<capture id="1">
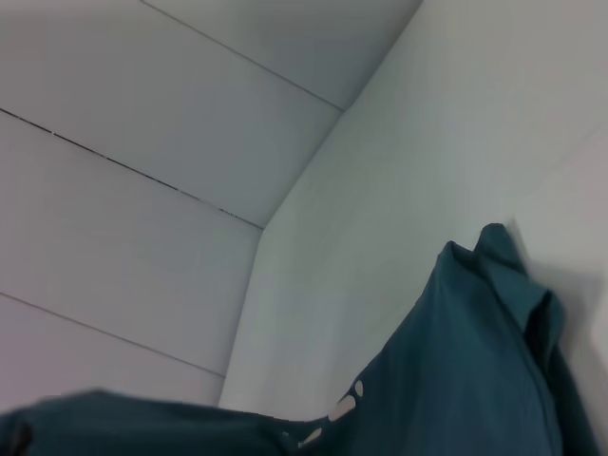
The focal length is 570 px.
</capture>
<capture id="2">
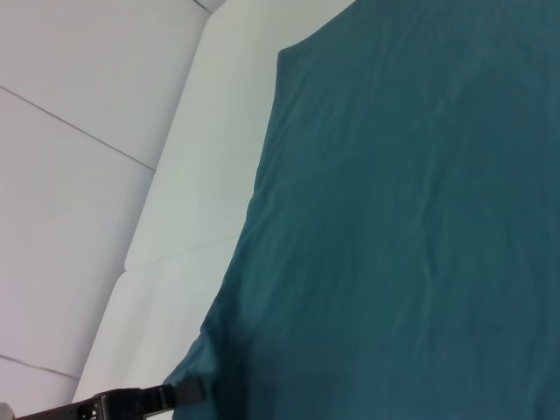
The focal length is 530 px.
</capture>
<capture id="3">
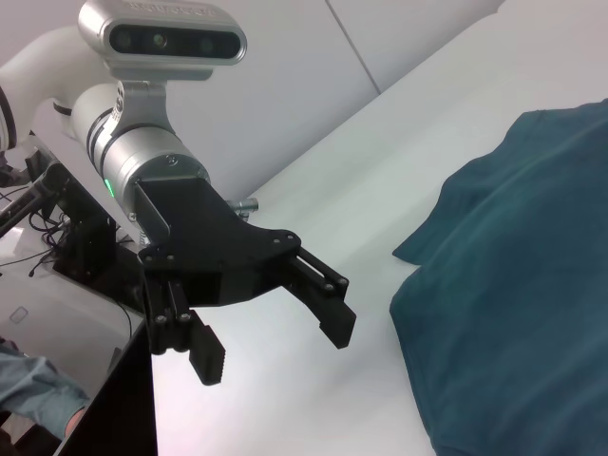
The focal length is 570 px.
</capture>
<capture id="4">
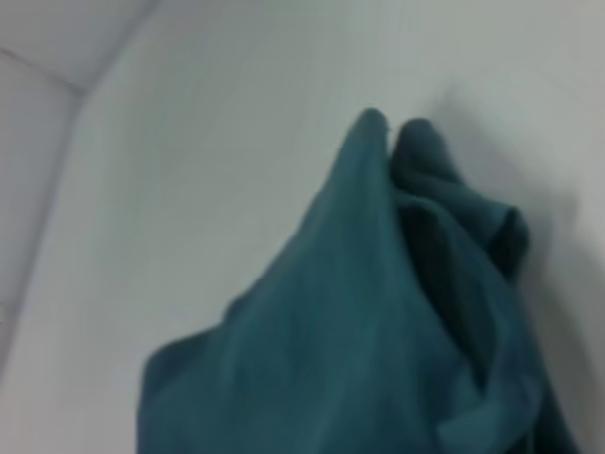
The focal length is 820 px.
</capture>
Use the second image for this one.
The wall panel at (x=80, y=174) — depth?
0.915 m
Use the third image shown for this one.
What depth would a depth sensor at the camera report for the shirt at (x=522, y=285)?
0.355 m
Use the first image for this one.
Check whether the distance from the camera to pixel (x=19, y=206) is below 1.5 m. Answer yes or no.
Yes
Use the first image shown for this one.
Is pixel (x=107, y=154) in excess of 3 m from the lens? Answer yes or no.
No
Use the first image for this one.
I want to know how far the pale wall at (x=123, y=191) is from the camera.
1.233 m
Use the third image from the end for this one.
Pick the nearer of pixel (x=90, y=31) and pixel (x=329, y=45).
Pixel (x=329, y=45)
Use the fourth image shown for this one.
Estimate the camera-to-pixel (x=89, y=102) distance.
1.259 m
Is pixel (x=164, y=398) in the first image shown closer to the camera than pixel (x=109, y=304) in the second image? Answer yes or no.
No
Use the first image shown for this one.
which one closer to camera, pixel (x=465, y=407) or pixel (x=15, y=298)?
Pixel (x=465, y=407)
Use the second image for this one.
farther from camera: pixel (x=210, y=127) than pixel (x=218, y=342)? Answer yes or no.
Yes
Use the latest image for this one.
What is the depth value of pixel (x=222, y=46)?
0.815 m
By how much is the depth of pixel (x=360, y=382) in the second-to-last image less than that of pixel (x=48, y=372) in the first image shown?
0.584 m
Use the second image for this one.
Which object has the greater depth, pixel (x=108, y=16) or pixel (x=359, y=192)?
Pixel (x=108, y=16)
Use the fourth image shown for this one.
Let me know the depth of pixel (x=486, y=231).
0.346 m
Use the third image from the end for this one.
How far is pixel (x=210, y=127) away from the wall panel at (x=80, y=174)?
0.245 m
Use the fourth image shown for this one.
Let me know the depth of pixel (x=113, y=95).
1.138 m
